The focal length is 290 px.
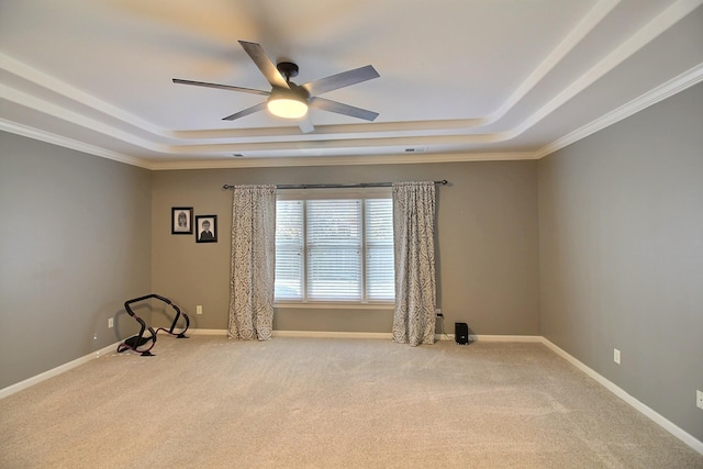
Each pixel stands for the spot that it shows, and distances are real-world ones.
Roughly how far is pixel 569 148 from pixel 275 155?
11.8 ft

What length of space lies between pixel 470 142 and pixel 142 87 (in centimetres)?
334

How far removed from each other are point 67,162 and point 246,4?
3.18m

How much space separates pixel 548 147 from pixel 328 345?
3.76 m

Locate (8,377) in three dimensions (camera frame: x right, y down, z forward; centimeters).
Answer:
(-320, 133, 273)

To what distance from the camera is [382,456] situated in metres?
1.95

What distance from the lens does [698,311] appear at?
78.7 inches

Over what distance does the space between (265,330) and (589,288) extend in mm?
3916

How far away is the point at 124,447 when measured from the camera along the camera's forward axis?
205cm

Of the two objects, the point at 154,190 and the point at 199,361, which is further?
the point at 154,190

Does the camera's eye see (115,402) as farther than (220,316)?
No

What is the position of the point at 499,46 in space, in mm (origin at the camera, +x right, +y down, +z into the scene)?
(960, -1221, 1904)

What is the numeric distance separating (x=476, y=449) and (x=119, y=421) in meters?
2.73

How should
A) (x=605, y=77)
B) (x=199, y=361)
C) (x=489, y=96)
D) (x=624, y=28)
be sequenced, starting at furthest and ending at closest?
(x=199, y=361) → (x=489, y=96) → (x=605, y=77) → (x=624, y=28)

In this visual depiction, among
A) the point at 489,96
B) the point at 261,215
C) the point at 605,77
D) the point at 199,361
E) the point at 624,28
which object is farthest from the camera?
the point at 261,215

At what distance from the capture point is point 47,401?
2.61 meters

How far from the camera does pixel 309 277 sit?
4312 millimetres

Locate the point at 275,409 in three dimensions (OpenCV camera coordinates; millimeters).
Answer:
(-649, 1484, 2490)

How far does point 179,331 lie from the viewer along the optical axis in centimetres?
438

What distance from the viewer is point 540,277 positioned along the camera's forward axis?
12.9 feet

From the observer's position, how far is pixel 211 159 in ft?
13.9

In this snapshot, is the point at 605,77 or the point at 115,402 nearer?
the point at 605,77

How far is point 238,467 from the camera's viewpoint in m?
1.87
